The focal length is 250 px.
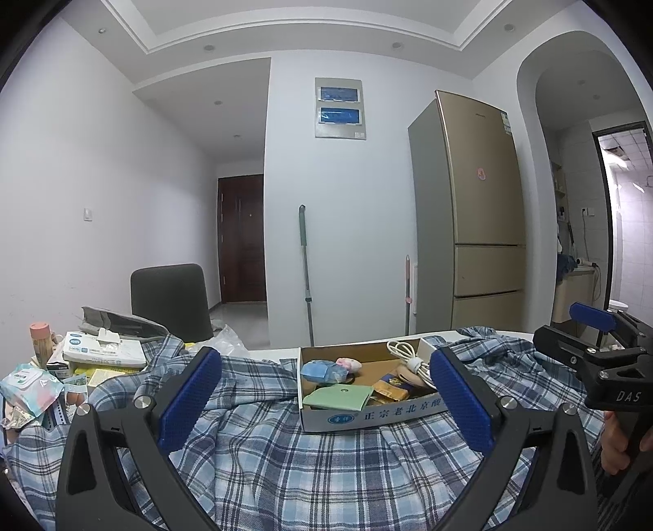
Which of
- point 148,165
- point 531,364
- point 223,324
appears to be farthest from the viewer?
point 223,324

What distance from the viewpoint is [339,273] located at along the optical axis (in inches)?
59.92

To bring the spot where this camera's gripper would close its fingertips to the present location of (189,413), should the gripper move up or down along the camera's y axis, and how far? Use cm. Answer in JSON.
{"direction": "down", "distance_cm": 1.7}

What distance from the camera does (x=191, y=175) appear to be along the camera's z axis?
283.2 centimetres

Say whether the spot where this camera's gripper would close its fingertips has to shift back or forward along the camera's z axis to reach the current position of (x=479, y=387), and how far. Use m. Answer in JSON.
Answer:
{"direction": "back", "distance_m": 0.056}

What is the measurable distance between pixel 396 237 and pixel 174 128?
8.917ft

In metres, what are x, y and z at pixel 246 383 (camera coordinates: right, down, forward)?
(-0.119, 0.160, 0.336)

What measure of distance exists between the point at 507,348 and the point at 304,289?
1240 millimetres

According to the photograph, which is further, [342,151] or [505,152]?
[342,151]

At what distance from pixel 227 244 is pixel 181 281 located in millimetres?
3291

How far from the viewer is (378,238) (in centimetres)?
152.0

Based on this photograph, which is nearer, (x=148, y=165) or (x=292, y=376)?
(x=292, y=376)

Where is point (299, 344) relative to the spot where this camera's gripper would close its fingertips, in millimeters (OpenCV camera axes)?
(-168, 404, 1418)

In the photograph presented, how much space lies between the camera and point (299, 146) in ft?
4.662

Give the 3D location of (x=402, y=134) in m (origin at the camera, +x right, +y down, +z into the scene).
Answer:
(0.514, -0.955, 1.451)

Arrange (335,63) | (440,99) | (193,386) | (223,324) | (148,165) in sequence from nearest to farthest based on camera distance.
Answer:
(193,386) < (440,99) < (335,63) < (148,165) < (223,324)

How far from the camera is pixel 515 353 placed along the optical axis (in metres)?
0.351

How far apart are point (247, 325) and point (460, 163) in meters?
2.862

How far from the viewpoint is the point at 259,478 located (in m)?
0.174

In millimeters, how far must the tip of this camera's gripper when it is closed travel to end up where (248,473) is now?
181

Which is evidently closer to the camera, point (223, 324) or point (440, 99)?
point (440, 99)

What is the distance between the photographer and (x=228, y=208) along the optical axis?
3.950 m

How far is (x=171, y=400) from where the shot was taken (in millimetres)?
67

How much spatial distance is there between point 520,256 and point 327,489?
1443mm

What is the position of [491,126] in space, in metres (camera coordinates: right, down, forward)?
(0.913, -0.827, 0.980)

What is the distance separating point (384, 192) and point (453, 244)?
1.968 feet

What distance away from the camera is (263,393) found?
0.329 m
